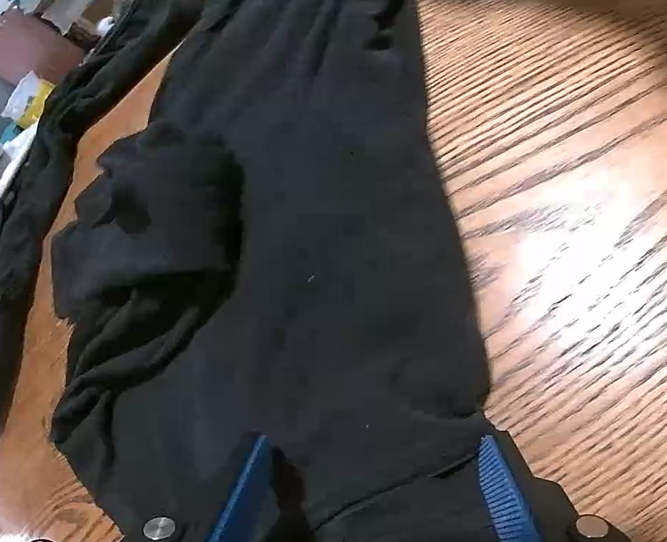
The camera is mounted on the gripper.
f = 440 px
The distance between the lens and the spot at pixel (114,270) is 18.9 centimeters.
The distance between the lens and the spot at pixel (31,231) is 37.1 centimeters.
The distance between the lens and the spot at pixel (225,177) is 20.3 centimeters.
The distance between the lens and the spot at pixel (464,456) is 11.8 centimeters.
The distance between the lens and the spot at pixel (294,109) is 21.1 centimeters.
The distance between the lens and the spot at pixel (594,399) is 10.9 centimeters.
